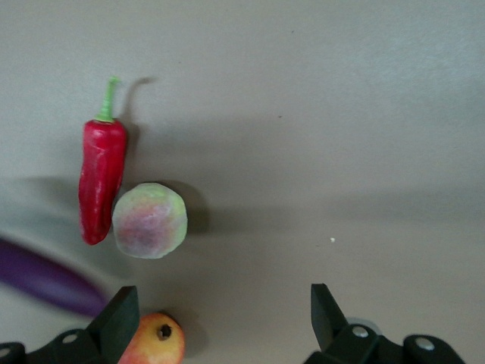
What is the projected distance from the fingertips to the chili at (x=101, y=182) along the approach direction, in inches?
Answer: 5.5 in
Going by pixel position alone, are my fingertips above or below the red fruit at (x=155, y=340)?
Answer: above
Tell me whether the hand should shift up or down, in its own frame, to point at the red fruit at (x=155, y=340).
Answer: down
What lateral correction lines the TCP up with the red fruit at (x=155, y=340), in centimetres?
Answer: 8.8 cm to the left
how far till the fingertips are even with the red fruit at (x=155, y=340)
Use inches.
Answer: 5.9 in
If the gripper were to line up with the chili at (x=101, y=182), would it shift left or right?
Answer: left
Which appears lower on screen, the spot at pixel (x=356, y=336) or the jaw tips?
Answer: the spot at pixel (x=356, y=336)
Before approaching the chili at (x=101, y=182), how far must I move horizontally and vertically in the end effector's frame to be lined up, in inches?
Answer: 5.2 in to the left / 1.8 in up
